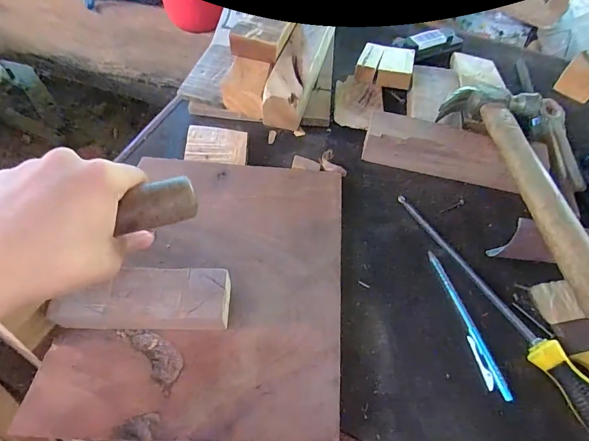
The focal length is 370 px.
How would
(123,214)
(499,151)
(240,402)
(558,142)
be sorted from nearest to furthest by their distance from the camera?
(123,214) → (240,402) → (499,151) → (558,142)

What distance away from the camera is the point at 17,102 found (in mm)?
1450

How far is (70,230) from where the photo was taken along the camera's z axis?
202mm

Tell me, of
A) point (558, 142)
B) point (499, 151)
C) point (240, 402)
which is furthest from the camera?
point (558, 142)

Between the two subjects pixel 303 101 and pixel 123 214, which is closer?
pixel 123 214

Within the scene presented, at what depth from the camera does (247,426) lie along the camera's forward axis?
27.1 centimetres

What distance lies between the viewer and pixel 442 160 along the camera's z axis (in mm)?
400

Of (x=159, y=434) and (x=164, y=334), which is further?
(x=164, y=334)

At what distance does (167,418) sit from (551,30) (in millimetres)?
787

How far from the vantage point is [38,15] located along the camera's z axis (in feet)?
3.161

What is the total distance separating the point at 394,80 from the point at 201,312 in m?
0.372

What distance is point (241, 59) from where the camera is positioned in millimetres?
448

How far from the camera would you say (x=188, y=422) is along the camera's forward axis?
27.0 centimetres

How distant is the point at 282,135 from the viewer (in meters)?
0.460

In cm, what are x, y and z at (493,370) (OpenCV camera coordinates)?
(16.8, 12.7, 31.4)

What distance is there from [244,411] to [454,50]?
1.772 feet

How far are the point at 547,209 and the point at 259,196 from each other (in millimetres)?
261

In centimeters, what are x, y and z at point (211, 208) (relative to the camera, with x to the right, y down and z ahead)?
(-8.2, -1.2, 36.8)

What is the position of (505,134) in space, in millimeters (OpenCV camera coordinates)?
(218, -89, 383)

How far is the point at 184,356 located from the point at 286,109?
0.895 feet

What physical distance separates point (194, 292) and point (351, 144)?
10.29 inches

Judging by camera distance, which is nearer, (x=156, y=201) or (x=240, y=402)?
(x=156, y=201)

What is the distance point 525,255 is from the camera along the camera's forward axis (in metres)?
0.352
